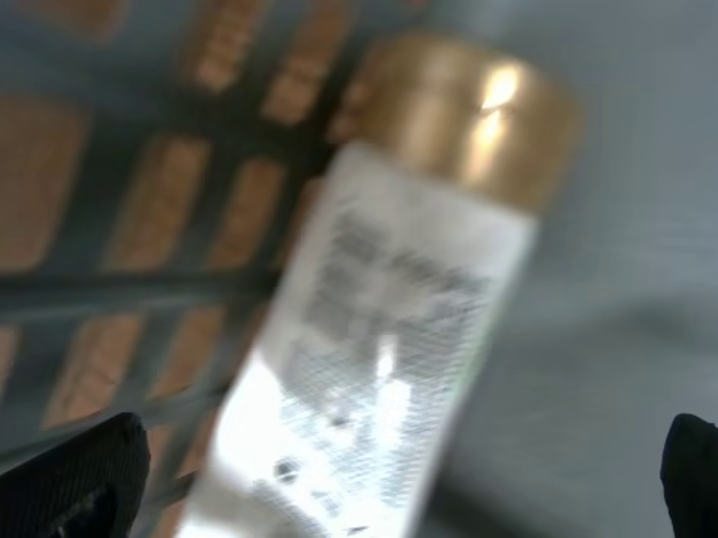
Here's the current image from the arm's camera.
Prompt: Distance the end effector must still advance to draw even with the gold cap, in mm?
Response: 39

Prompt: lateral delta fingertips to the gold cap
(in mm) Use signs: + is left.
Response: -16

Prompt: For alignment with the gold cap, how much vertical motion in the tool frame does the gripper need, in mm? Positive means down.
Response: -56

